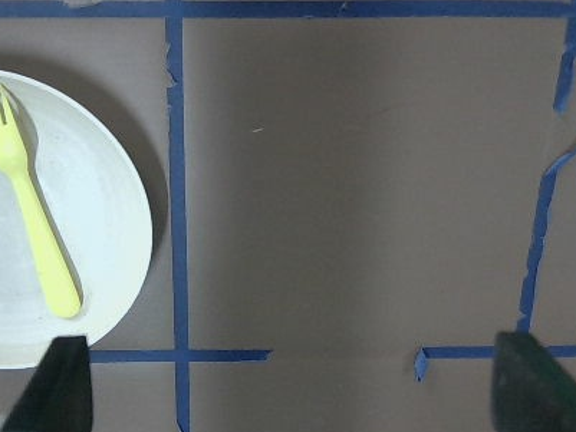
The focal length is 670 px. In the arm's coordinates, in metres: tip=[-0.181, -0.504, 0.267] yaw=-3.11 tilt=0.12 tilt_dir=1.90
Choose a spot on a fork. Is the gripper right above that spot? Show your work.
Fork: pixel (2, 139)
Spot straight below the gripper: (254, 112)
Offset right in the picture ≈ -0.149 m
Offset up in the picture ≈ -0.009 m
Picture right, in the arm's axes = (cos(yaw), sin(yaw)) = (cos(-3.11), sin(-3.11)) = (-1.000, -0.032)
Picture up, in the arm's axes = (-sin(yaw), cos(yaw)) = (0.032, -1.000)
Move = offset right · picture right + offset up · picture up = -0.149 · (-1.000, -0.032) + (-0.009) · (0.032, -1.000) = (0.149, 0.014) m
New position = tip + move = (-0.181, -0.504) + (0.149, 0.014) = (-0.032, -0.490) m
Distance to move = √(0.149² + 0.014²) = 0.150 m
Lined up (within 0.02 m)? 0.150 ≥ 0.02, so no
